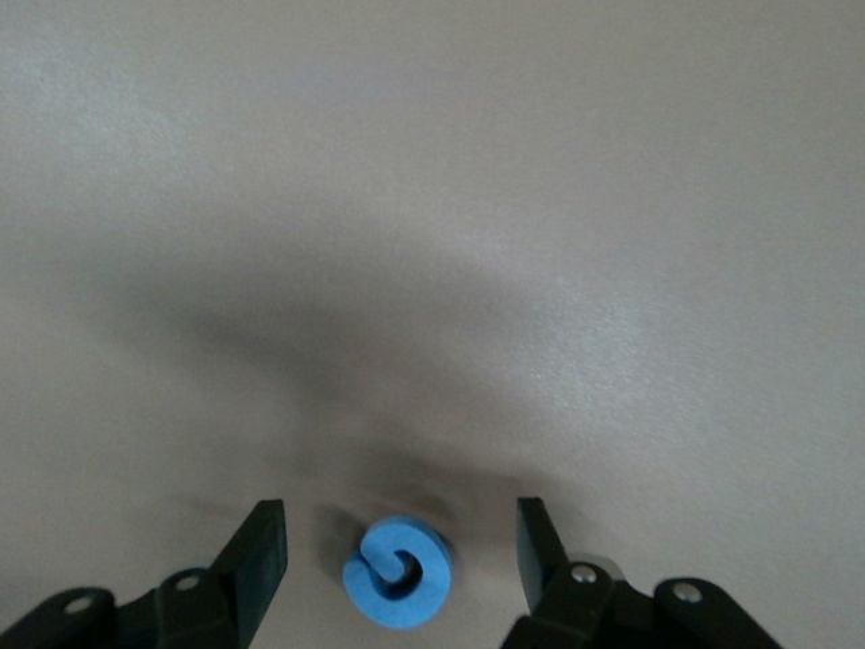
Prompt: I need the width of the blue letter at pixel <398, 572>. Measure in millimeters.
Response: The width of the blue letter at pixel <398, 572> is 30 mm.

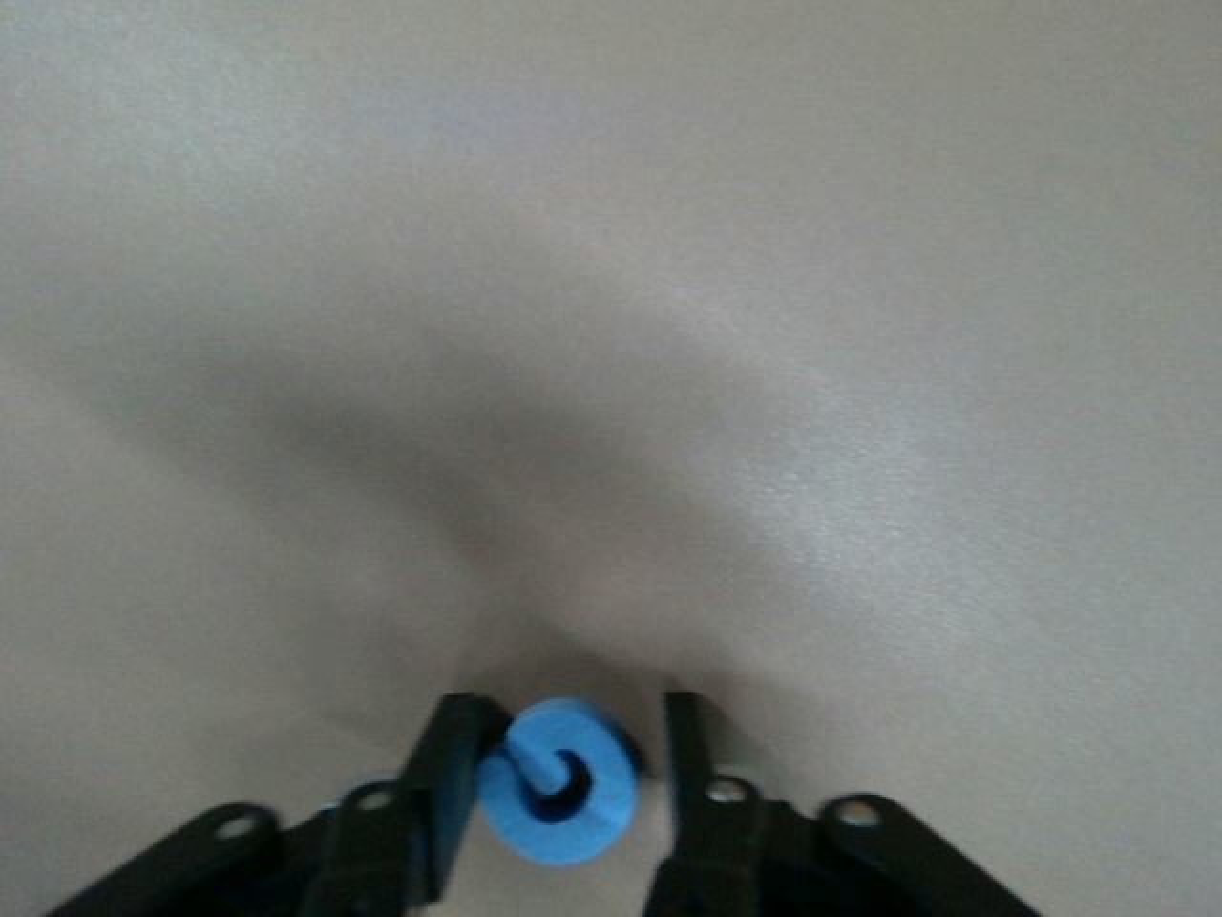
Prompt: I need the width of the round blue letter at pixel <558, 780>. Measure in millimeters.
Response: The width of the round blue letter at pixel <558, 780> is 28 mm.

